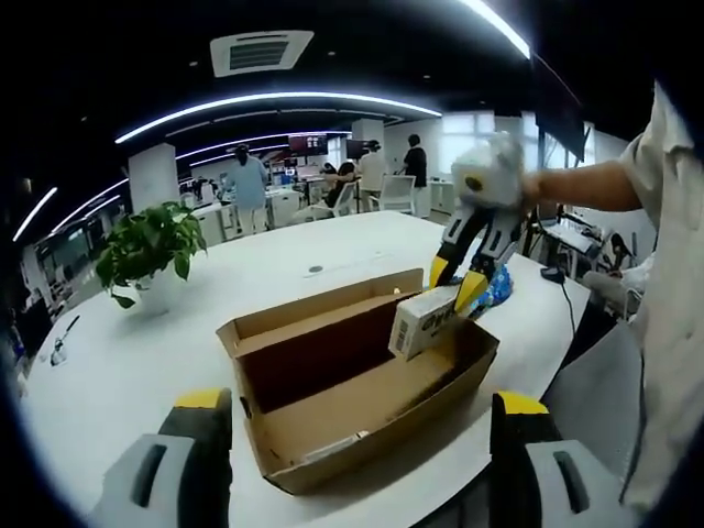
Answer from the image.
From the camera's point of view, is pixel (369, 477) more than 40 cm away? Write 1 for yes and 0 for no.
0
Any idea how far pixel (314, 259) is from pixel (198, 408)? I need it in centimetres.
67.4 cm or so.
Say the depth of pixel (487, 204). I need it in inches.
About 8.7 in from the camera.
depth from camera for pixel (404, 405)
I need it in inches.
I'd say 10.7 in.
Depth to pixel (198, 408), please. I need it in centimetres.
That's 6.9 cm.
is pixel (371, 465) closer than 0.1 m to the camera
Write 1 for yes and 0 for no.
0
